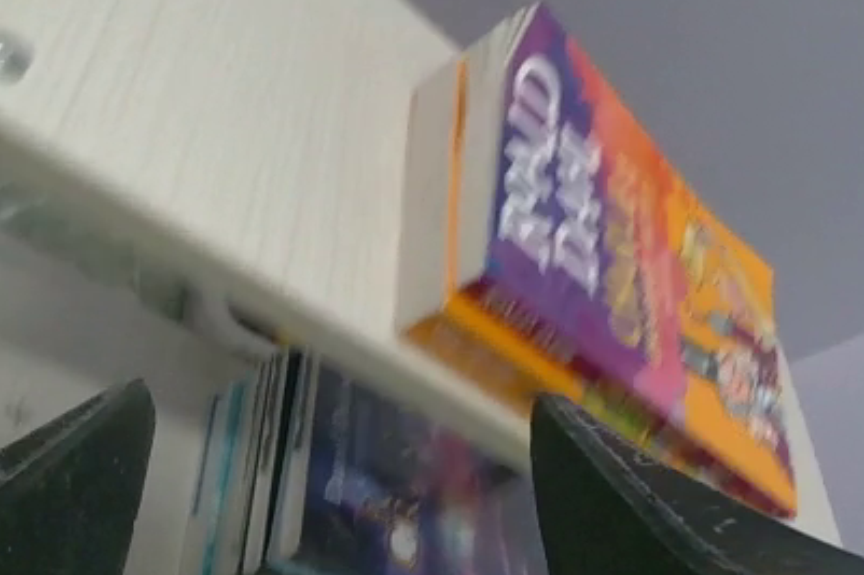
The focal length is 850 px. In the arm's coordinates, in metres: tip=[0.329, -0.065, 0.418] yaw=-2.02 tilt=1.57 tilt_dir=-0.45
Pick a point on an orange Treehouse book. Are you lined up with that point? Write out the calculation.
Orange Treehouse book: pixel (569, 270)
Spot straight below the gripper: (166, 507)
Offset right in the picture ≈ 0.110 m
Offset up in the picture ≈ 0.110 m
Picture right, in the arm's axes = (cos(yaw), sin(yaw)) = (cos(-2.02), sin(-2.02)) = (-0.434, -0.901)
Picture up, in the arm's axes = (-sin(yaw), cos(yaw)) = (0.901, -0.434)
Move = offset right × picture right + offset up × picture up = 0.110 × (-0.434, -0.901) + 0.110 × (0.901, -0.434) = (0.051, -0.147) m
Goal = tip + move = (0.329, -0.065) + (0.051, -0.147) = (0.380, -0.212) m
Distance to move = √(0.051² + (-0.147)²) = 0.156 m
Lined up (within 0.02 m)? 0.156 ≥ 0.02, so no
